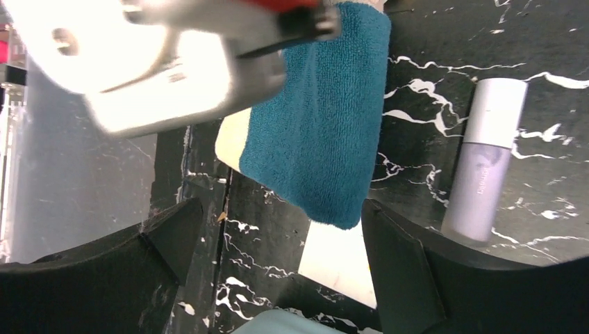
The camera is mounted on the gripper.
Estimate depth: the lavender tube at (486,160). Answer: 20.4 centimetres
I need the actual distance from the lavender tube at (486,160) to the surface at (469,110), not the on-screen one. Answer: 5.0 centimetres
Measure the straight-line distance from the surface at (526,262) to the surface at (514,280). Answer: 22.0 centimetres
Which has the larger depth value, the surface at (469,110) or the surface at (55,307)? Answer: The surface at (469,110)
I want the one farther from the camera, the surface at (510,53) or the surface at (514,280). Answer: The surface at (510,53)
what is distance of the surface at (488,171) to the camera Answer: 20.4 centimetres
